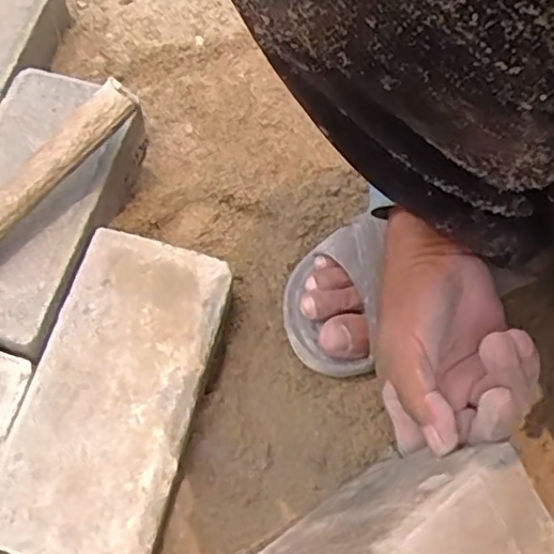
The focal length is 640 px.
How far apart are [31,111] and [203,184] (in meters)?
0.144

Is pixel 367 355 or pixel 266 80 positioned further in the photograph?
pixel 266 80

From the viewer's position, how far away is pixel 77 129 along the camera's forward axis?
39.9 centimetres

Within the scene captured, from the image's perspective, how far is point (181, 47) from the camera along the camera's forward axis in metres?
0.571

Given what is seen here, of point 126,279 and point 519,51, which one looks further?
point 126,279

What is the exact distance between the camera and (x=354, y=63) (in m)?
0.174

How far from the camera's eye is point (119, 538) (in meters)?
0.382

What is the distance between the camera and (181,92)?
1.803 feet

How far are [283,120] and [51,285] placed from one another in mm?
248

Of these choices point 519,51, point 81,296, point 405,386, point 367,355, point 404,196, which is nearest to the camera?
point 519,51

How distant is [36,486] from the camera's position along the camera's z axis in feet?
1.262

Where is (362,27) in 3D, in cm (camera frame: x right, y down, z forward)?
(2.1, -6.2, 15.6)

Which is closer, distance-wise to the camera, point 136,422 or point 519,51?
point 519,51

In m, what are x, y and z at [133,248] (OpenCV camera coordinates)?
(-0.100, -0.020, 0.440)

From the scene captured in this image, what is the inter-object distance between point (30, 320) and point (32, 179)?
92 millimetres

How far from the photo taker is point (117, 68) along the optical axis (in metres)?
0.557

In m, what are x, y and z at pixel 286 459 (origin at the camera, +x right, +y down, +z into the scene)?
(0.005, 0.122, 0.455)

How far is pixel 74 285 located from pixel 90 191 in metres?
0.070

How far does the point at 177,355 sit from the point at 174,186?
0.503 ft

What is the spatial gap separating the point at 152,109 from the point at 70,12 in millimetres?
138

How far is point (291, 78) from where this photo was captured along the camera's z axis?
215mm

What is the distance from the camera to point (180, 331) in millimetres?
425

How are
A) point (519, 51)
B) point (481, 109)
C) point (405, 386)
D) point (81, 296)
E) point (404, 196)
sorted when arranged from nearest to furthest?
point (519, 51), point (481, 109), point (404, 196), point (405, 386), point (81, 296)
